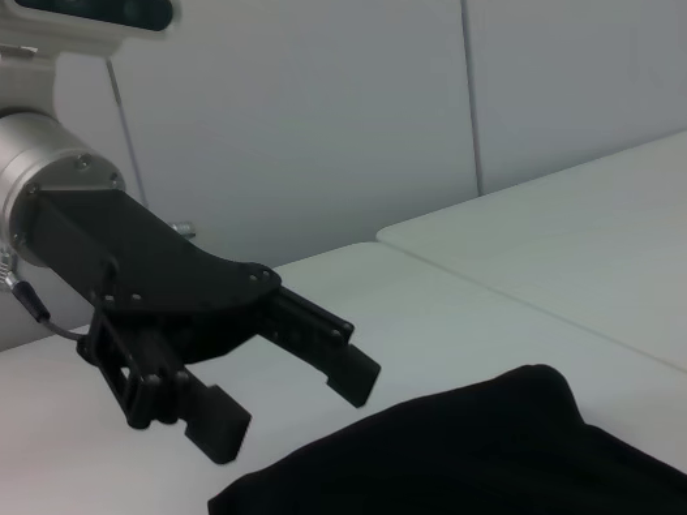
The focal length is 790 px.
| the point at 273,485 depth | 41.9 centimetres. |
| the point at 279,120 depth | 81.8 centimetres. |
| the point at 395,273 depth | 74.3 centimetres. |
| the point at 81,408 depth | 58.1 centimetres. |
